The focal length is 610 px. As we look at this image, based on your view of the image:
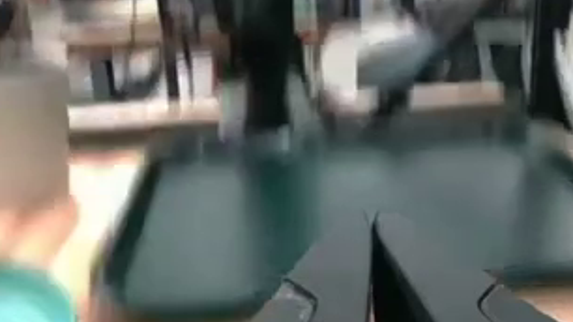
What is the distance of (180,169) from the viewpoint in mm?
684

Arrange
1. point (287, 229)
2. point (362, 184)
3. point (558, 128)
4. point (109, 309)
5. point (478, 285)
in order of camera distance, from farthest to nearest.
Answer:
point (558, 128)
point (362, 184)
point (287, 229)
point (109, 309)
point (478, 285)

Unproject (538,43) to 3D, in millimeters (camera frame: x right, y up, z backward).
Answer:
(314, 146, -730)

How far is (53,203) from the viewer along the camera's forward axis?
24.35 inches

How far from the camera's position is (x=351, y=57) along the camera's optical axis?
2.489 ft

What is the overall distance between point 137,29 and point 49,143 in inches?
47.77

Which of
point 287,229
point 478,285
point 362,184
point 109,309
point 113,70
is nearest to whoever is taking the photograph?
point 478,285

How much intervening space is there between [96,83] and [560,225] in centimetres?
163.0

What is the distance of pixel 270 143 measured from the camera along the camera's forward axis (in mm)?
736

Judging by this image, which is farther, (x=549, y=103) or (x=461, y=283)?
(x=549, y=103)

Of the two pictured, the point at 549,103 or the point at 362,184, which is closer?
the point at 362,184

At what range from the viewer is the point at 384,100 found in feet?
2.526

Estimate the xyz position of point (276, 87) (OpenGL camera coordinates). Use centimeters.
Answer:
(-1.2, 9.1, -74.7)

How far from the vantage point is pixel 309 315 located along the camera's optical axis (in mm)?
67

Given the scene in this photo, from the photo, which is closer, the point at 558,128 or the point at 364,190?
the point at 364,190

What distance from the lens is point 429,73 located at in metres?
0.744

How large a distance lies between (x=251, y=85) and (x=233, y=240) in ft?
0.880

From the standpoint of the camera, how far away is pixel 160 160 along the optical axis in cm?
70.7

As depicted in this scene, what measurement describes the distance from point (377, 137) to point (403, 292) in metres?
0.666

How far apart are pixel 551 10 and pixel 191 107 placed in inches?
19.33

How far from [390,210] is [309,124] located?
0.232m

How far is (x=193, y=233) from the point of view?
0.535 m

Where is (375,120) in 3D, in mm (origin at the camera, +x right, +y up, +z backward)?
(114, 51, -765)
